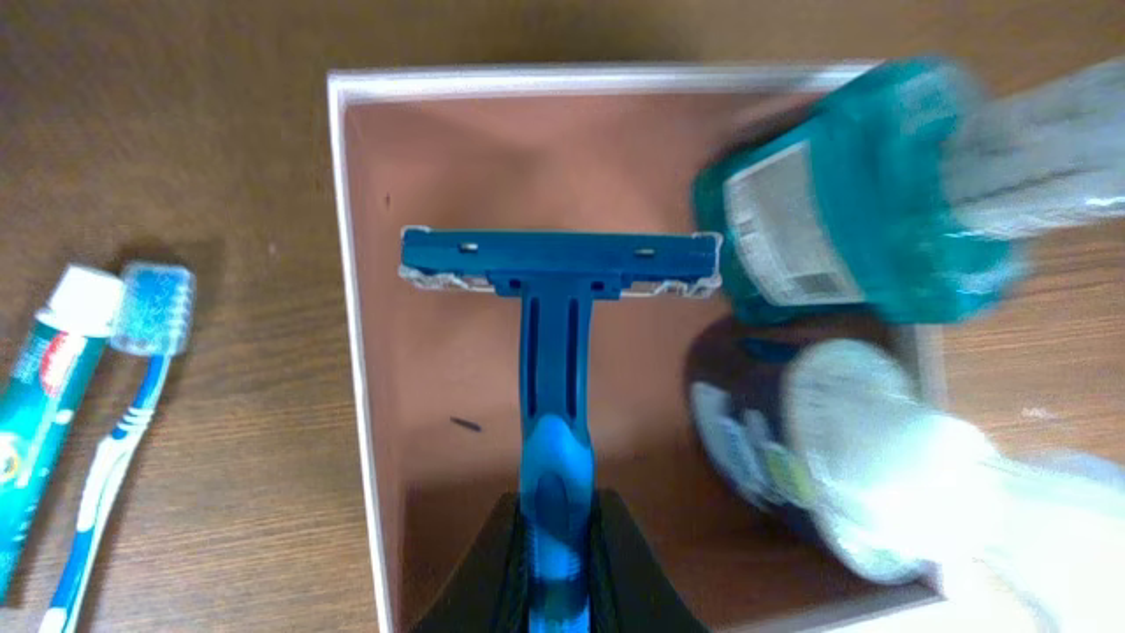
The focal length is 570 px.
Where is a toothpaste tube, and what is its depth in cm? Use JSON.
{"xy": [53, 370], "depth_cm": 21.2}
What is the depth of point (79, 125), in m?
0.233
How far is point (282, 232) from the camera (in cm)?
24.8
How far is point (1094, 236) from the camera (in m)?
0.330
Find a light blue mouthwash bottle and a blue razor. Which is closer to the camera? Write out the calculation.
Light blue mouthwash bottle: pixel (876, 210), depth: about 16.5 cm
Blue razor: pixel (556, 269), depth: about 8.9 cm
Comparison: 8.9 < 16.5
Closer: blue razor
